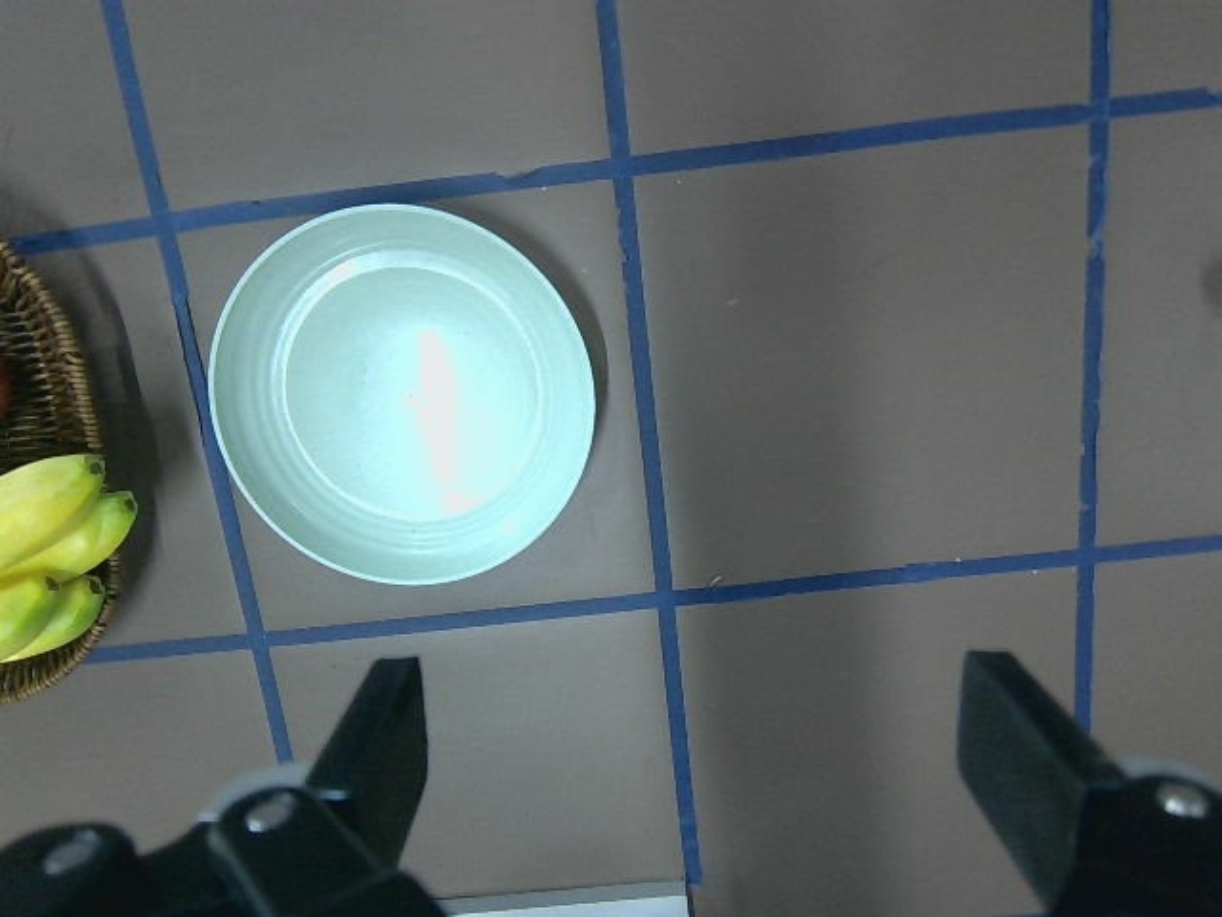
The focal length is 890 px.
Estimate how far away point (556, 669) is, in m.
0.523
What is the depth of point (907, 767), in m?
0.539
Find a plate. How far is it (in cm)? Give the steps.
Pixel: (401, 381)
Edges: (262, 255), (540, 533)
Size in the image = √((540 - 262)² + (533 - 255)²) = 393 px
Physical size ≈ 19.7 cm
Depth = focal length · physical size / size in the image = 890 · 19.7 / 393 = 44.6 cm
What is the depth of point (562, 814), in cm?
55.0
